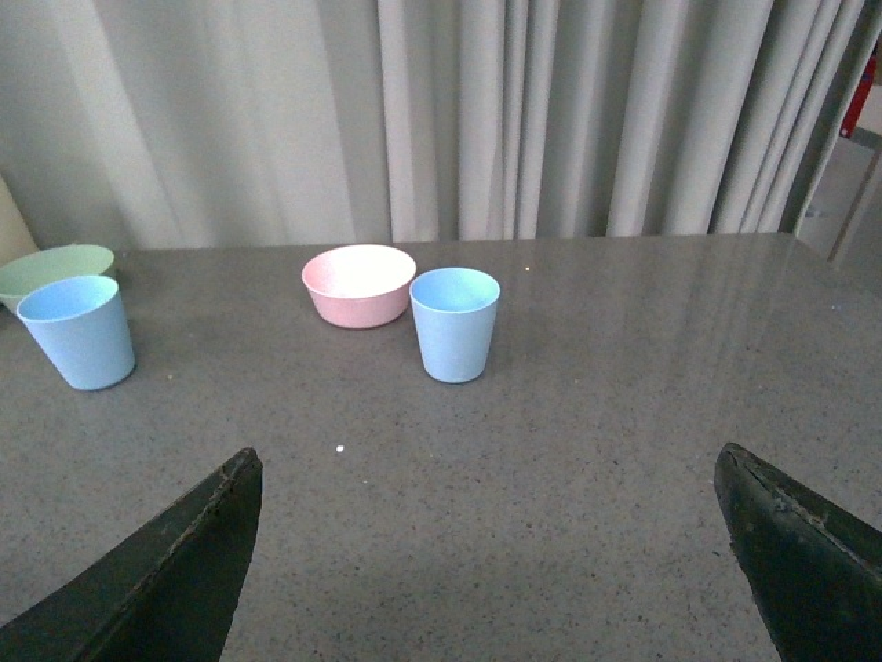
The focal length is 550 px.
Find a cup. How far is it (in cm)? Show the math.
Location: (455, 299)
Edge pixels: (455, 268), (455, 382)
Apparent size = 382 − 268 = 114 px
Physical size ≈ 10.4 cm
Depth = focal length × physical size ÷ apparent size = 550 × 10.4 ÷ 114 = 50.2 cm
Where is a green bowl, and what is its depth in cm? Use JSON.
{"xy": [25, 275], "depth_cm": 61.0}
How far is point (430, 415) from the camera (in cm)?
45.5
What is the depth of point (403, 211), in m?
0.728
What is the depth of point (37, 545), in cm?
35.2
